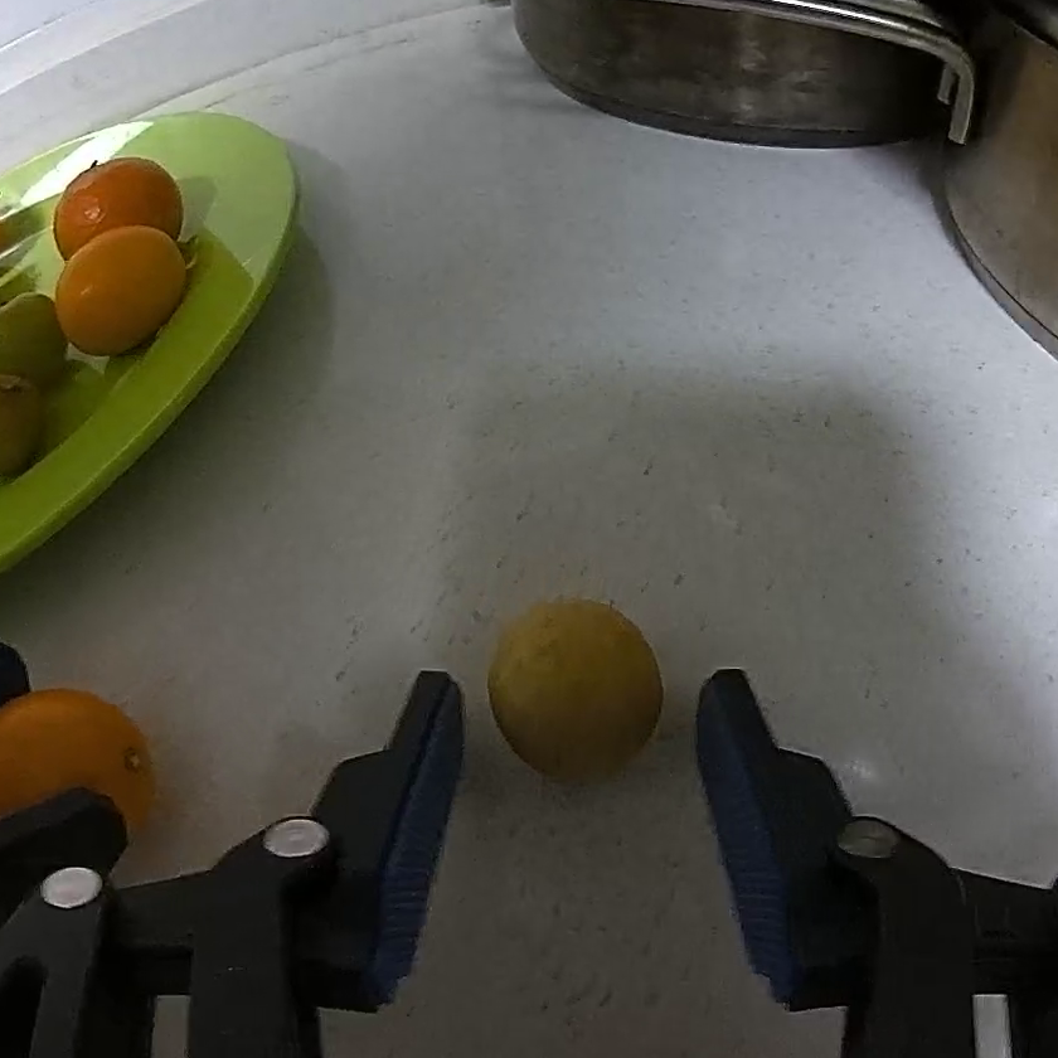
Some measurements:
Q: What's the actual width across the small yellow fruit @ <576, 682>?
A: ~2.8 centimeters.
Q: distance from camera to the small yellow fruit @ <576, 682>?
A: ~11.0 centimeters.
